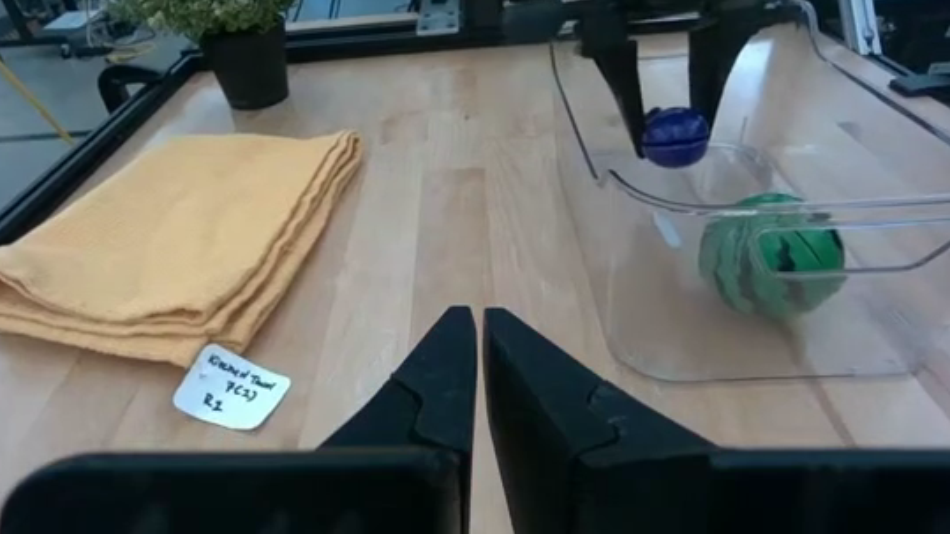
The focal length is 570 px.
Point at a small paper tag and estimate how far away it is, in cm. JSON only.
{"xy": [233, 392], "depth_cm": 28.9}
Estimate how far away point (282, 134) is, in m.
0.528
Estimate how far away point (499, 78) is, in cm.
58.4
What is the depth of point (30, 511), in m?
0.036
